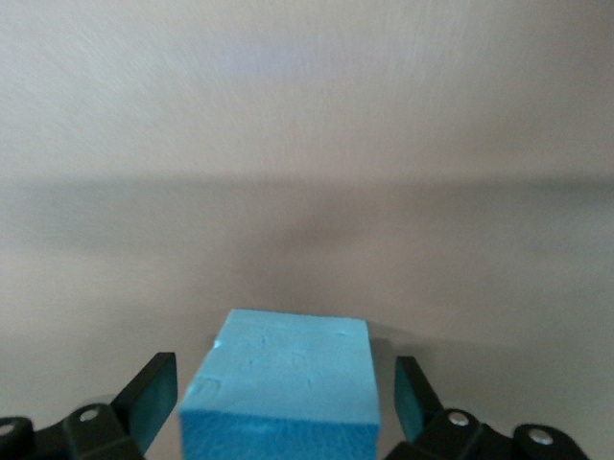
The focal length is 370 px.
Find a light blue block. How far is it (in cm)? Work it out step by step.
Position in the image: (284, 388)
Endpoints: (190, 384), (375, 384)
Apparent size = 375 − 190 = 185 px
True size ≈ 5.8 cm
Depth = focal length × true size / apparent size = 370 × 5.8 / 185 = 11.6 cm
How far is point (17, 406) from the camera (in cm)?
17.8
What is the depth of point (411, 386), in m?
0.126
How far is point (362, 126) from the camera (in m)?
0.135
